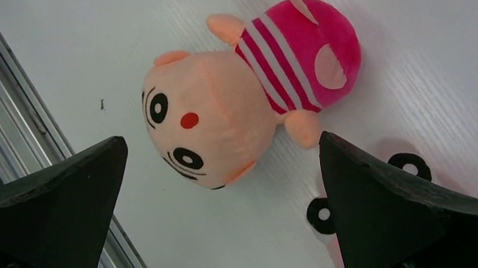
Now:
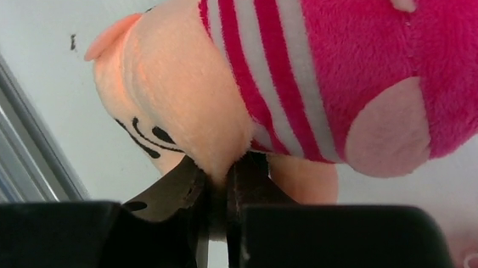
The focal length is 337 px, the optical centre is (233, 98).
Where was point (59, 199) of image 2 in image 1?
hidden
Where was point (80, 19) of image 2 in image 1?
[106, 89]
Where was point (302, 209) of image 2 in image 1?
on the gripper
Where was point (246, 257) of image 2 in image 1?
on the gripper
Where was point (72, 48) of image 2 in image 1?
[102, 108]
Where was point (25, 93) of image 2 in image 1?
[68, 149]
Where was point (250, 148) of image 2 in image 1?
moved
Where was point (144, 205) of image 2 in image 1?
on the gripper
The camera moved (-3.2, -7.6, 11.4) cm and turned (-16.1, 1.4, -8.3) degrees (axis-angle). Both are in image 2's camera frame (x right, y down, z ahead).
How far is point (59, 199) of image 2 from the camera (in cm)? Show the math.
Same point in image 1: hidden, so can't triangulate
Depth by eye ≈ 30.3 cm
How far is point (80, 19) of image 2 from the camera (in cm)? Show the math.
Same point in image 1: (106, 89)
Lens distortion: small
Corrected for the turn = (106, 89) rotated by (16.1, -1.4, 8.3) degrees = (99, -30)
Parallax in y = -30 − 19 = -49 px
Pixels from centre = -30 − 98 = -128 px
Depth = (focal length × move down − pixels from centre × move ahead) ÷ parallax = (337 × (-7.6) − (-128) × 11.4) ÷ (-49) = (-2561.2 − (-1459.2)) ÷ (-49) = -1102 ÷ (-49) = 22.5 cm
